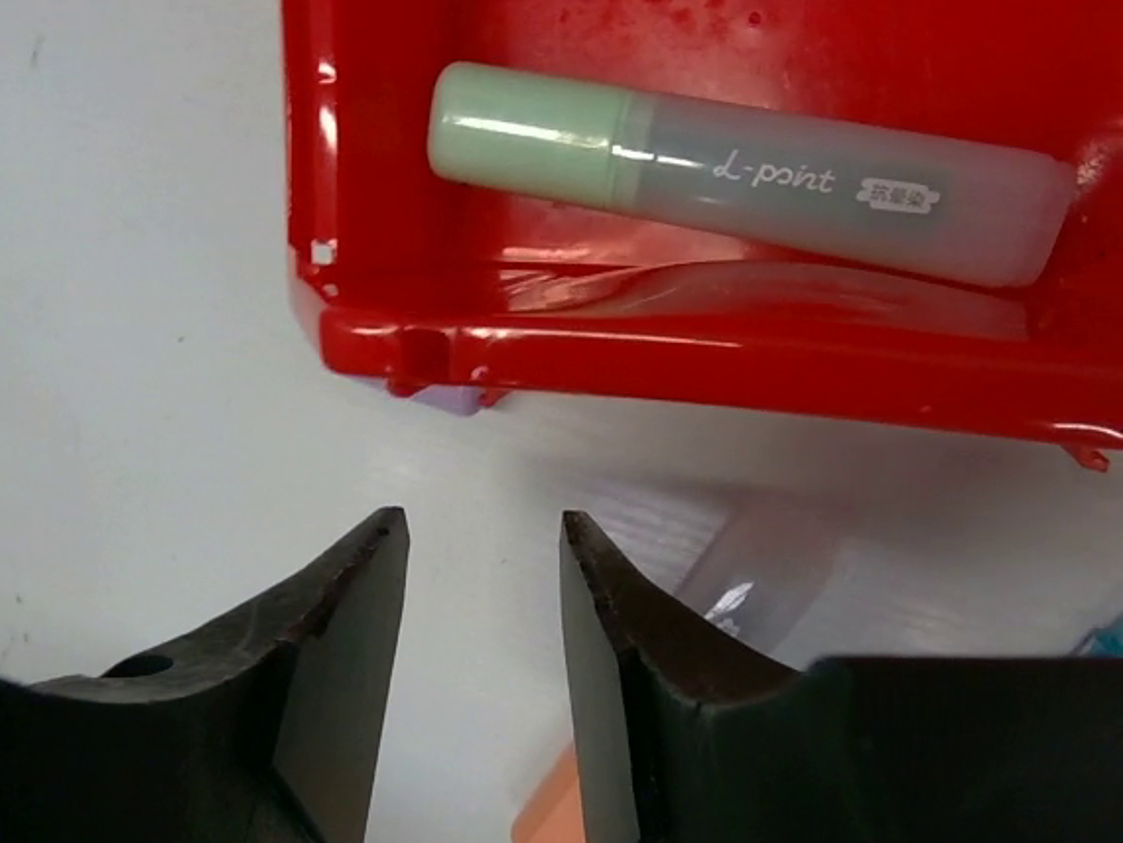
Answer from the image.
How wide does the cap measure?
It measures about 0.9 inches.
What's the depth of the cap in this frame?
Looks like 6.0 inches.
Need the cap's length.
I'd guess 1.5 inches.
